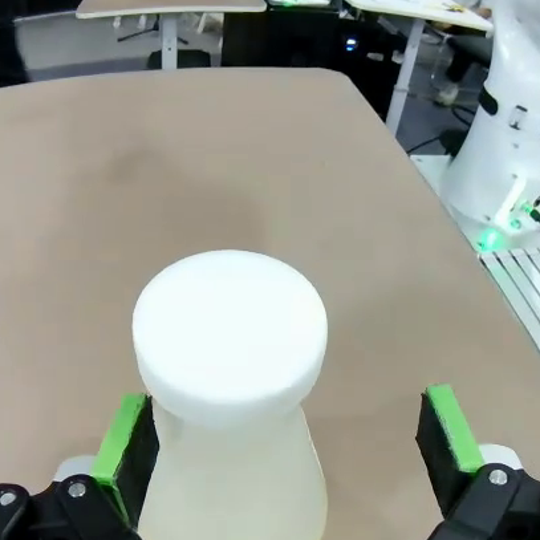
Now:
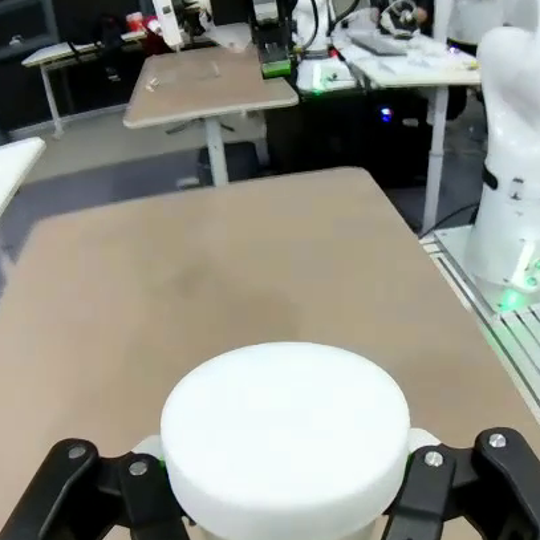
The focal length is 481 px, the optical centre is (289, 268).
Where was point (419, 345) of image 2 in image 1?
[411, 270]
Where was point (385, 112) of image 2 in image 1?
[350, 42]
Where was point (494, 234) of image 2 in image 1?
[482, 164]
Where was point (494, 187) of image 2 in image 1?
[492, 112]
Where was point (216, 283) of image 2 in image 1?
[162, 171]
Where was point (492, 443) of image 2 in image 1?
on the gripper
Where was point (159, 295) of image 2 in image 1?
[90, 180]
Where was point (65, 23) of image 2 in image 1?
out of view
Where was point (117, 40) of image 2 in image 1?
out of view
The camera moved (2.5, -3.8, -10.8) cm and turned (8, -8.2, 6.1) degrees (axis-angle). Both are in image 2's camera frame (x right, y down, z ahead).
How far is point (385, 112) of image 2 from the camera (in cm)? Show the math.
Same point in image 1: (350, 42)
Lens distortion: too large to triangulate
Depth ≈ 243.0 cm
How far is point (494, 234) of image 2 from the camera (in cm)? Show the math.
Same point in image 1: (482, 164)
Lens distortion: too large to triangulate
Depth ≈ 70.7 cm
